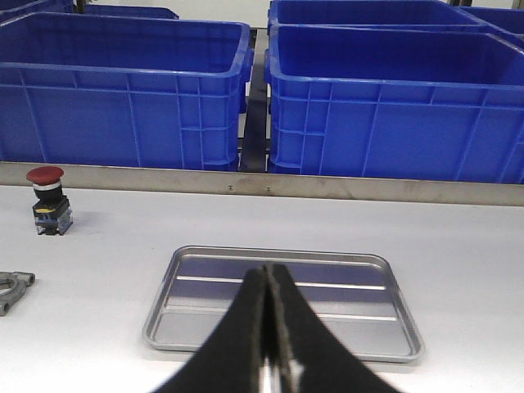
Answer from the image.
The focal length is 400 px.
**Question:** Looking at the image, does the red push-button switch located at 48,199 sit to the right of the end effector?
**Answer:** No.

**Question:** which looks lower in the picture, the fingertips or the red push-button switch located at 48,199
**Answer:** The fingertips.

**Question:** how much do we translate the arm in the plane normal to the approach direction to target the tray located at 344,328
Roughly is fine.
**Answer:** 0.07 m to the right; 0.18 m down.

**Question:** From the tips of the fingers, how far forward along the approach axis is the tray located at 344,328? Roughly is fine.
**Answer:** About 0.20 m.

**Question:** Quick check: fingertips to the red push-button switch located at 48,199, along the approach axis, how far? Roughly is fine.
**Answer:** About 0.34 m.

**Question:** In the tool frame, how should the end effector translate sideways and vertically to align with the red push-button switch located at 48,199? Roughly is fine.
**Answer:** 0.25 m to the left; 0.11 m down.

